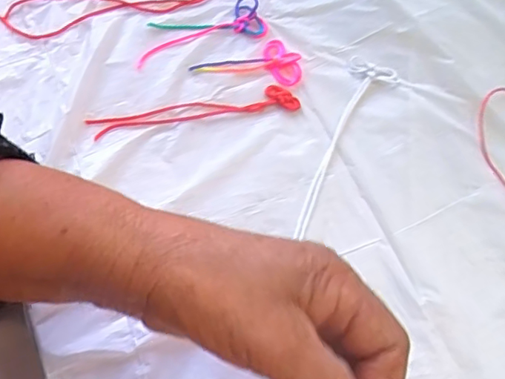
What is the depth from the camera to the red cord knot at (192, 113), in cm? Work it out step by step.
Opposite edges: (87, 126), (297, 97)
Real size across the line of sight ~ 15.1 cm
Size in pixels = sqrt((297 - 87)**2 + (126 - 97)**2) = 212 px
Focal length ~ 520 px
Distance = focal length * real size / size in pixels = 520 * 15.1 / 212 = 37.0 cm
